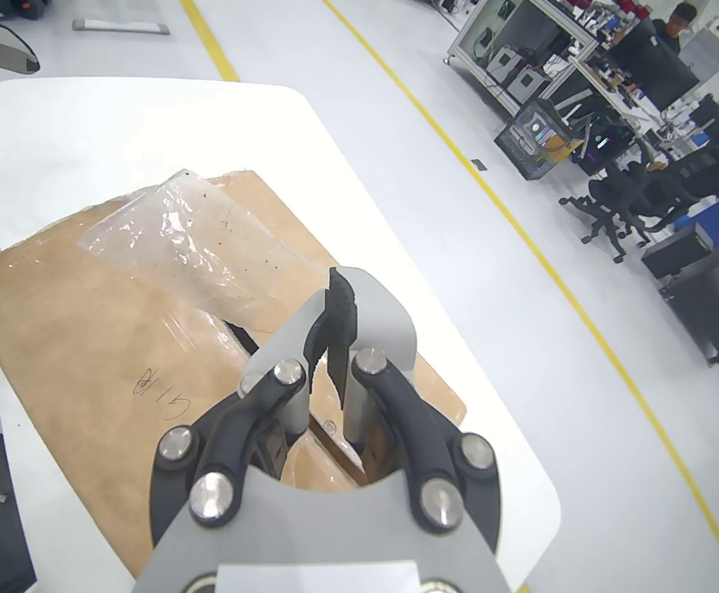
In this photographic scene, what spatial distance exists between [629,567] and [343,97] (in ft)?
9.571

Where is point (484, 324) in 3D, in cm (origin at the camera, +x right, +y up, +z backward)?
(59.6, -14.5, -153.5)

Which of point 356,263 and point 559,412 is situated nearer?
point 356,263

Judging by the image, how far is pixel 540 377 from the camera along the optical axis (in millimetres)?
1555

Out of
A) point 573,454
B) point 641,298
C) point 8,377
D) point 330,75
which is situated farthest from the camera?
point 641,298

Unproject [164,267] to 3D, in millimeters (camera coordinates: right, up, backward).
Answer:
(-145, 21, -208)

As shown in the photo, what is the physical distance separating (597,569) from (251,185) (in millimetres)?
1910

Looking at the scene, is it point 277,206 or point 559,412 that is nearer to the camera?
point 277,206

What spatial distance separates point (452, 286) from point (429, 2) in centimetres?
489.8

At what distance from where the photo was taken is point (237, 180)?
0.285m

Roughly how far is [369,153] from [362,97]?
23.23 inches

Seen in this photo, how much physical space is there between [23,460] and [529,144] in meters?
3.168

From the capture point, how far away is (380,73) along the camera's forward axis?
2316 millimetres

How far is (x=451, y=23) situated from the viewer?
4032 mm

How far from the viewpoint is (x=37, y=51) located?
1095mm

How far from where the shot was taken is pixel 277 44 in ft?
6.233

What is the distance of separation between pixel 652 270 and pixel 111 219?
4.074m

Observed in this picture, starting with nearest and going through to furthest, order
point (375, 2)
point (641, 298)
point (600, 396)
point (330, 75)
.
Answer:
point (600, 396) → point (330, 75) → point (641, 298) → point (375, 2)

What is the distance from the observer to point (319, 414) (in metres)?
0.217

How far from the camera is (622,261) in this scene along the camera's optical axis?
271.1 centimetres

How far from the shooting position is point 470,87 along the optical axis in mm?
3049

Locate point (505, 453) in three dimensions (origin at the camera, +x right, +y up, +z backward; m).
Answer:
(0.220, -0.243, -0.474)

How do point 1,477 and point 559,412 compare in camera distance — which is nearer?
point 1,477
